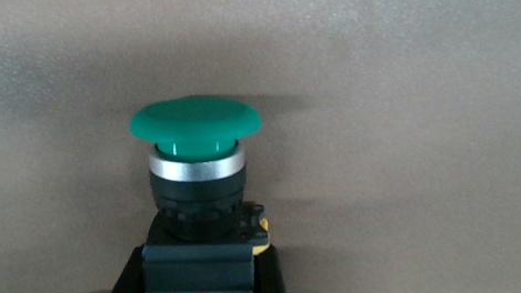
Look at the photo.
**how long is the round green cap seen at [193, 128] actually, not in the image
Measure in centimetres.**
4

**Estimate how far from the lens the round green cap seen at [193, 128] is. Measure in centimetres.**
12

